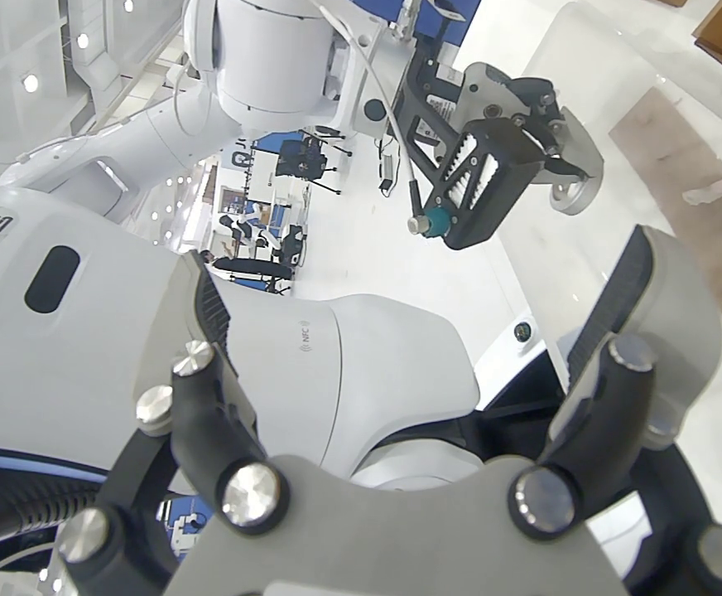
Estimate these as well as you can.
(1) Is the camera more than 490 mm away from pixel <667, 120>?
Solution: no
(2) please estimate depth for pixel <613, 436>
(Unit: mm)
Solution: 64 mm
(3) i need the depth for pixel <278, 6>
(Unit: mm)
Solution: 213 mm
